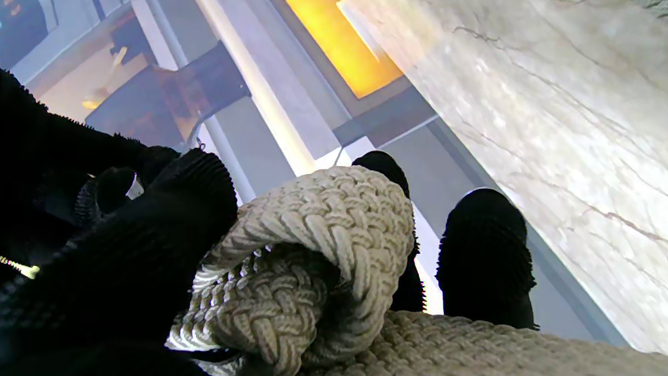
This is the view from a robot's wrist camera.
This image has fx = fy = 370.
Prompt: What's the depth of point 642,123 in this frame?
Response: ~7.3 inches.

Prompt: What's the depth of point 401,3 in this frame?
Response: ~14.2 inches.

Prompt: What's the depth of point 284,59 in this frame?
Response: ~20.7 inches.

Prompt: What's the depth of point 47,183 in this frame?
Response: ~5.6 inches.

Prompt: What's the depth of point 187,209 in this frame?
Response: ~3.0 inches.

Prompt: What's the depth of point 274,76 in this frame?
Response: ~20.4 inches.

